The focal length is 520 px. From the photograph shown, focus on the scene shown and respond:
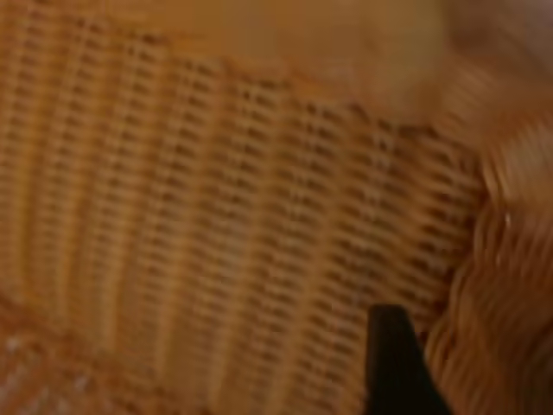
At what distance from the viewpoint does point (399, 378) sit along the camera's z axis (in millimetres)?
93

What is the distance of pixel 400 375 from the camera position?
9.4 cm

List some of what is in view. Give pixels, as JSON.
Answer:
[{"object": "woven wall", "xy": [216, 241]}]

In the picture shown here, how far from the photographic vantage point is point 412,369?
0.315 feet

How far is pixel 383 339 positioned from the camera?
0.107 meters
